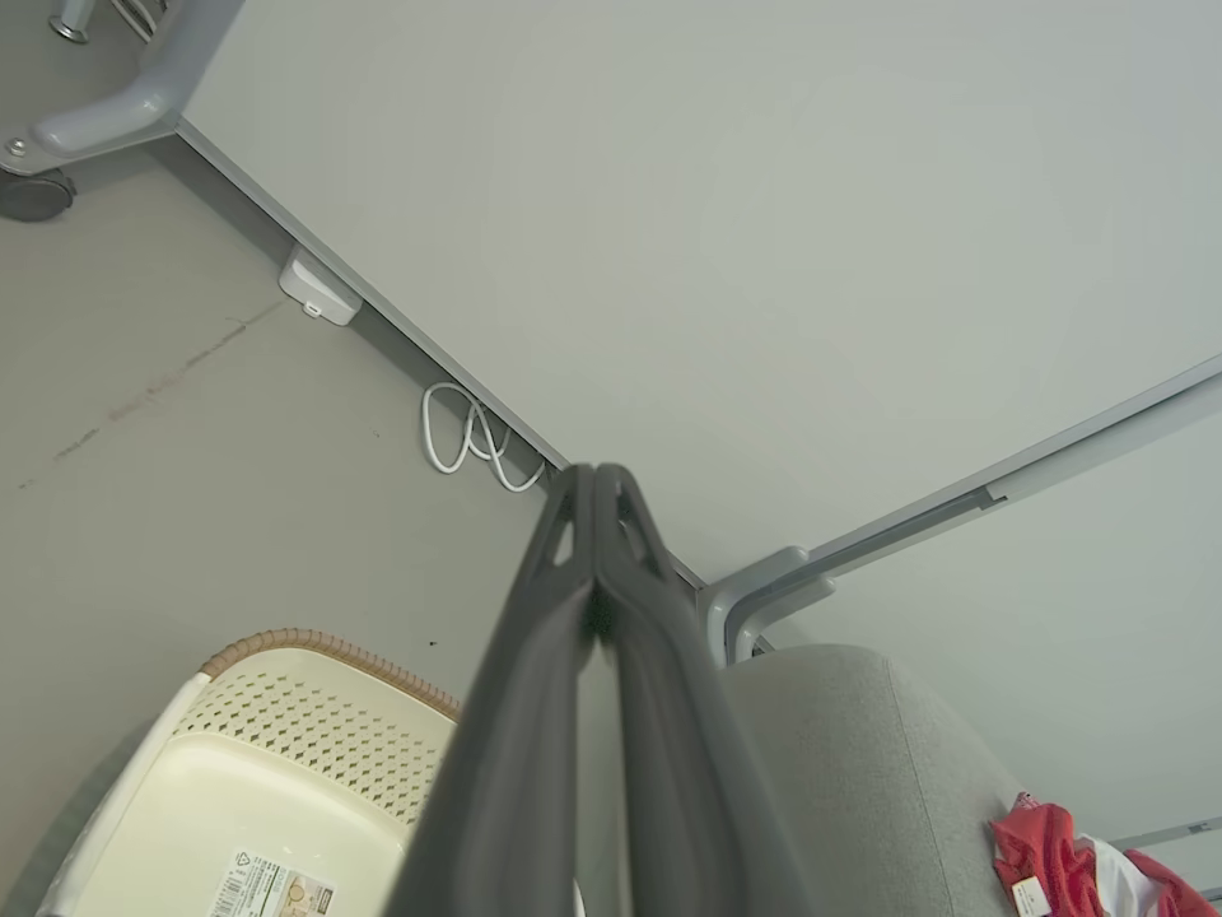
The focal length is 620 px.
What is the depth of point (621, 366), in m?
0.763
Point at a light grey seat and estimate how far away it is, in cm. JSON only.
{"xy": [892, 785], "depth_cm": 53.3}
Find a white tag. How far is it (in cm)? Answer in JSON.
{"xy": [264, 876], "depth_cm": 41.7}
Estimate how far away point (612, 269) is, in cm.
69.1
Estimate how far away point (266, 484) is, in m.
0.585
